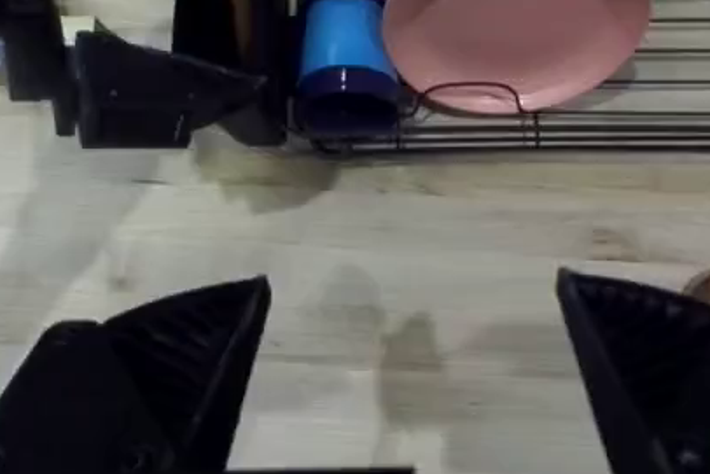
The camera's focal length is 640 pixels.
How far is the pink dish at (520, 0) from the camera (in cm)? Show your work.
Physical size ~ 17.4 cm
Edges: (383, 19), (647, 19)
Apparent size = 647 - 383 = 264 px
Distance from the camera = focal length * physical size / apparent size = 640 * 17.4 / 264 = 42.2 cm
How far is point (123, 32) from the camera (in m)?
0.550
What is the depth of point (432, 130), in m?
0.520
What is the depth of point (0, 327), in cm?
49.5
